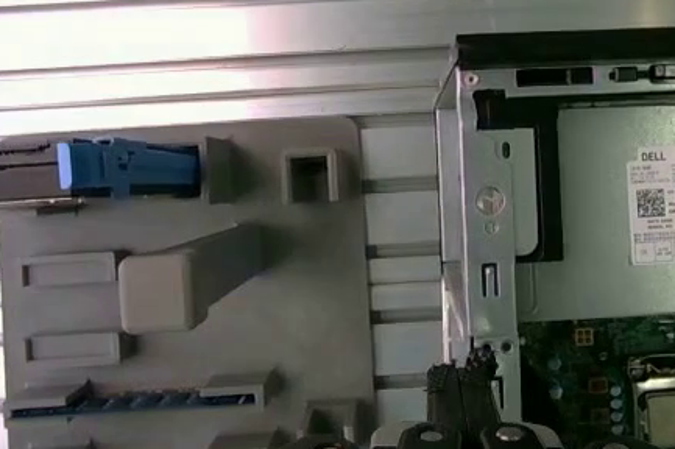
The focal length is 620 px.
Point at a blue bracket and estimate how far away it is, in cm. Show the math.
Pixel: (117, 167)
Edges: (128, 141), (128, 197)
Apparent size = 197 - 141 = 56 px
Physical size ~ 2.3 cm
Distance from the camera = focal length * physical size / apparent size = 620 * 2.3 / 56 = 25.5 cm
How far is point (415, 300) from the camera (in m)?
0.37
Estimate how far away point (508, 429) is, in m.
0.12
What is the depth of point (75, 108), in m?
0.37
